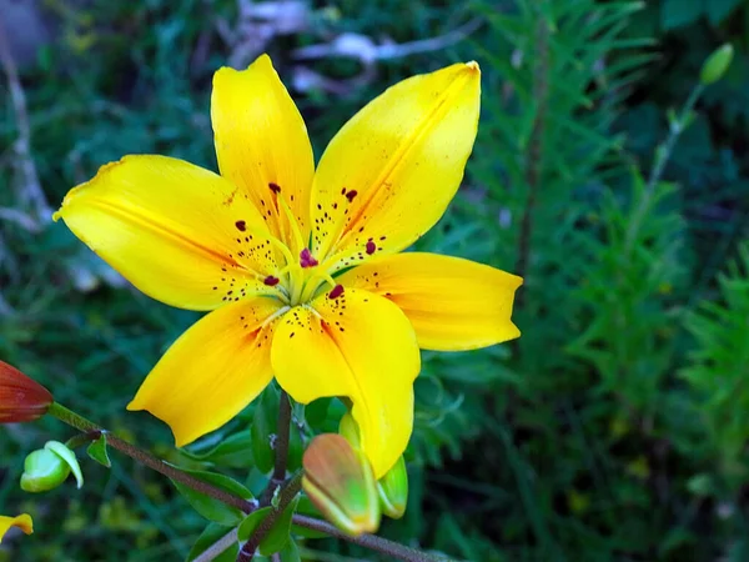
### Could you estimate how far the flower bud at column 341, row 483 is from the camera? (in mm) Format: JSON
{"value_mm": 377}

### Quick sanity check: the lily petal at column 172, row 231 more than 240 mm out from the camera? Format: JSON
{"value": true}

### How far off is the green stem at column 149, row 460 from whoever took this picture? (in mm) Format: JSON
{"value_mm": 417}

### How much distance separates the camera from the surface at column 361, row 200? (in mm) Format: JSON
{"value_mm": 455}

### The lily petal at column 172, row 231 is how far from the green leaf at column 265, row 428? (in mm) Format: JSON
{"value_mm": 74}

